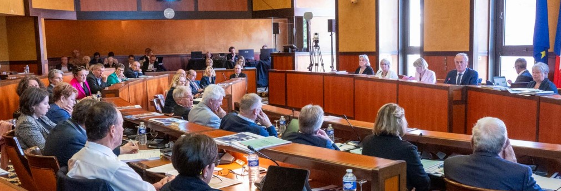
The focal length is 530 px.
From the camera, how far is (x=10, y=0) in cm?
1193

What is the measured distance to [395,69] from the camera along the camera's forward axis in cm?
1202

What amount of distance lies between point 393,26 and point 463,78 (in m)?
4.24

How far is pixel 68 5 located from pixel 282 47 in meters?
7.63

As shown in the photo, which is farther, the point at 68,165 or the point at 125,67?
the point at 125,67

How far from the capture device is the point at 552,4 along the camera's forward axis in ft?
25.8

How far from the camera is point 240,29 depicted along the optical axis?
19247mm

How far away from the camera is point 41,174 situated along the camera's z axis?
3.29 metres

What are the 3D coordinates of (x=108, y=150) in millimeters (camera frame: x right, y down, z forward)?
(-901, 289, 2818)

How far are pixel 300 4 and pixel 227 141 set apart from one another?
12858mm

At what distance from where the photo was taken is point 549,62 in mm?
7919

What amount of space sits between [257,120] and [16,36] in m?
10.4

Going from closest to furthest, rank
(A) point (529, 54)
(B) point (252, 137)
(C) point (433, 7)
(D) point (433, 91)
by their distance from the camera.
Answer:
(B) point (252, 137) < (D) point (433, 91) < (A) point (529, 54) < (C) point (433, 7)

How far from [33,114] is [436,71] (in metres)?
7.86

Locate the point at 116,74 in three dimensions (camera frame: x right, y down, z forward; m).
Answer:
(-3.33, -0.43, 10.98)

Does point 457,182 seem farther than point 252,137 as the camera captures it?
No

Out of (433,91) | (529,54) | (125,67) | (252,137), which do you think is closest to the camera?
(252,137)

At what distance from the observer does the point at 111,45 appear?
59.9 ft

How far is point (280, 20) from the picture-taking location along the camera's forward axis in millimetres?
18295

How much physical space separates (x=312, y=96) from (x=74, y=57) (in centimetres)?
902

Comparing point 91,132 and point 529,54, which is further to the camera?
point 529,54

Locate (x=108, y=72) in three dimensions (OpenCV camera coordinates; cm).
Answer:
(-383, -51, 1202)

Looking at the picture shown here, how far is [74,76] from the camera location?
341 inches
